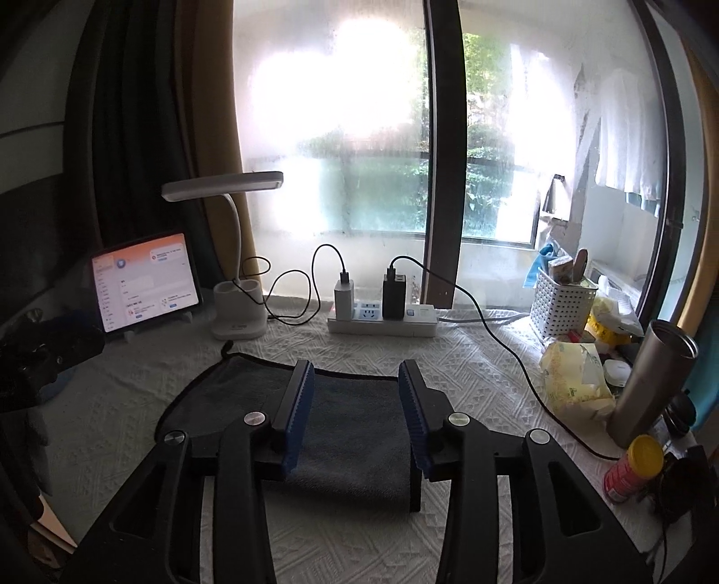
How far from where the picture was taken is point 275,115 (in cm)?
53.3

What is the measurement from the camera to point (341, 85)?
1.609 ft

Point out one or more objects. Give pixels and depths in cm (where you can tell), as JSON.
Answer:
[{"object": "small red can", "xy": [632, 467]}, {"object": "steel tumbler", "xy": [652, 382]}, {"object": "white basket", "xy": [564, 305], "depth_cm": 36.9}]

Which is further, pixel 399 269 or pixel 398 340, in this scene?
pixel 399 269

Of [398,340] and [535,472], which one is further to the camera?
[398,340]

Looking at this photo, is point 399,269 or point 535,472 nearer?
point 535,472

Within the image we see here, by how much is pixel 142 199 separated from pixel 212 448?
677 mm

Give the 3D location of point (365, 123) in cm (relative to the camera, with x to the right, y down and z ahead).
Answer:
(2.0, -37.5, 52.7)

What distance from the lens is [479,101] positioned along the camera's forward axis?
44.9 cm

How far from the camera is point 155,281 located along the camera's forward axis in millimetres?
458

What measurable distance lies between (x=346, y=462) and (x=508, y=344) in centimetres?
33.8

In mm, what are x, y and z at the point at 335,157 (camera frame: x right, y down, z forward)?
(-49, -309, 570)

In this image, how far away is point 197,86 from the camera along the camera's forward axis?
0.35 meters

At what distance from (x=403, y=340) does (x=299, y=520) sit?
0.33 meters

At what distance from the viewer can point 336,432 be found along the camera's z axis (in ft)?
0.92

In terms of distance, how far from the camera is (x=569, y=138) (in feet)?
1.45

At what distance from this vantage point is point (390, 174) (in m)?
0.57

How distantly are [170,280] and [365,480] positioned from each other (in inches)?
20.15
